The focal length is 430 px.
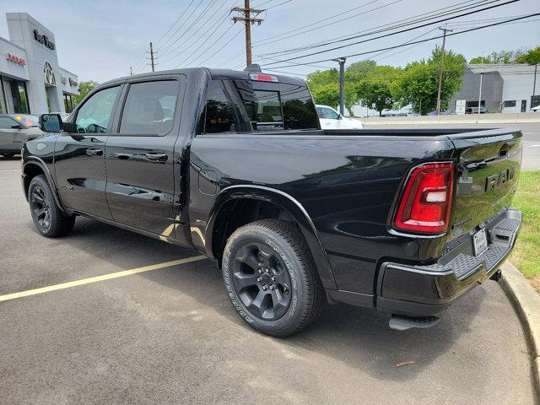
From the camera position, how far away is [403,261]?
2.25 m

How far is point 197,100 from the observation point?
335cm

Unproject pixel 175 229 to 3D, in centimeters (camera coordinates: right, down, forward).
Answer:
(-78, 23, 353)

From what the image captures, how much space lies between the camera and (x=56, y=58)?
39.5 metres

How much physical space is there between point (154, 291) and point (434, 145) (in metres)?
2.73

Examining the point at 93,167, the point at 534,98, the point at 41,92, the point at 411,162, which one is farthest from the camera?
the point at 534,98

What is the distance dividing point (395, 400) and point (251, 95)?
2587 mm

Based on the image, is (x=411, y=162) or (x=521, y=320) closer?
(x=411, y=162)

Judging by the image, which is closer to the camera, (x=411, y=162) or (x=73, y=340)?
(x=411, y=162)

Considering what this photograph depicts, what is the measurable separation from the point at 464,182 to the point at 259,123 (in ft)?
6.39

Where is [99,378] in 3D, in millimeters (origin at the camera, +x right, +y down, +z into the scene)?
(-1025, 1056, 2551)

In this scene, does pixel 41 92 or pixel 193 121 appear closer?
pixel 193 121

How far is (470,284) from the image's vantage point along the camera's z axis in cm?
244

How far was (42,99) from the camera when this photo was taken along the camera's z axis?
107 feet

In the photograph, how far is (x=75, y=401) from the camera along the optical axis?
2.35 meters

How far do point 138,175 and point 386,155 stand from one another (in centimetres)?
229

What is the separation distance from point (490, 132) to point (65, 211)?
14.9ft

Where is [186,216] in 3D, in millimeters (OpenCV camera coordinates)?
(-660, 110, 3373)

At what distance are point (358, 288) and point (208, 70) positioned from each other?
6.90 ft

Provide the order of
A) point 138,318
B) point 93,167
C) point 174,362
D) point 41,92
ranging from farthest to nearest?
point 41,92 > point 93,167 > point 138,318 > point 174,362

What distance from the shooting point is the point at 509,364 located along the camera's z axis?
8.76 ft

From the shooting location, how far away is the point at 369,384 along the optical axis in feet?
8.20

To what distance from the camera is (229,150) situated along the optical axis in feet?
9.77
